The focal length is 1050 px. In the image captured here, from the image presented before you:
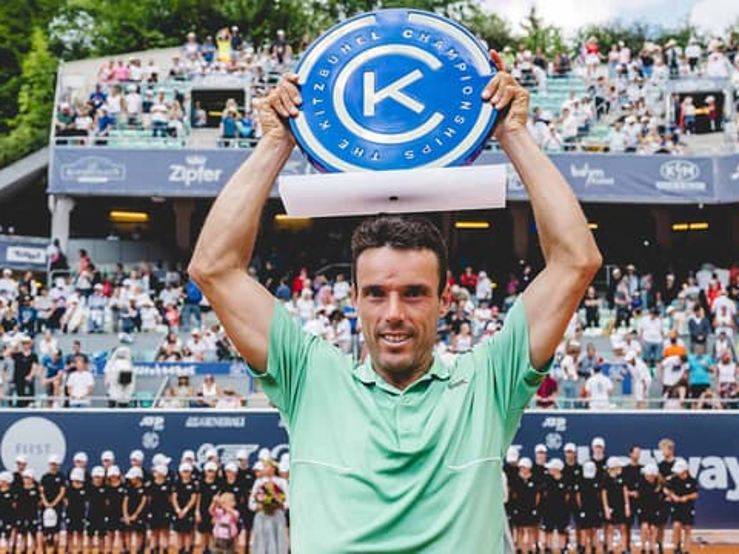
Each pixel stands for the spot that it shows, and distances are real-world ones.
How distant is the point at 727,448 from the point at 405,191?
1586 cm

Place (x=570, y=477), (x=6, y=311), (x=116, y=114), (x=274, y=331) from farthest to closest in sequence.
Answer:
(x=116, y=114), (x=6, y=311), (x=570, y=477), (x=274, y=331)

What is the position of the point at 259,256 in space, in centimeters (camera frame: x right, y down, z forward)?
(-292, -55, 2803)

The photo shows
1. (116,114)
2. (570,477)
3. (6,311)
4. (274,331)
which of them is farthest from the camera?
(116,114)

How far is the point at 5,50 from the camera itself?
4295cm

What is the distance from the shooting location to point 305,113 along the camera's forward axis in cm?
312

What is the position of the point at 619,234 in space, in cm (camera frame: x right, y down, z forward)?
(698, -118, 2907)

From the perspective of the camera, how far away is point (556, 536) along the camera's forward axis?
16.0 meters

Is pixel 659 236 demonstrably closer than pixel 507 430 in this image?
No

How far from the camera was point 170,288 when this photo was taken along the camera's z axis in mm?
23451

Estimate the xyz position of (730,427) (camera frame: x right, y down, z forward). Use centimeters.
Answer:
(598, 249, 1719)

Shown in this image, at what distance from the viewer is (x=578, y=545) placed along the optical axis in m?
16.0

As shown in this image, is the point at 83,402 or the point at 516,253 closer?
the point at 83,402

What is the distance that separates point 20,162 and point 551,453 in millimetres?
21124

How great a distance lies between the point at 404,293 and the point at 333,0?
46373mm

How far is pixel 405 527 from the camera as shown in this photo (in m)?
2.49

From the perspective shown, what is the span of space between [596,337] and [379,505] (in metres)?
18.8

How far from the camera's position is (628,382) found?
59.8ft

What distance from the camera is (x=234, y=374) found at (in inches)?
725

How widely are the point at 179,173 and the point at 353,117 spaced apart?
2253 centimetres

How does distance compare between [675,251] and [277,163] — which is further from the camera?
[675,251]

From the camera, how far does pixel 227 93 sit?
28.7 m

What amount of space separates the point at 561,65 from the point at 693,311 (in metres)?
11.2
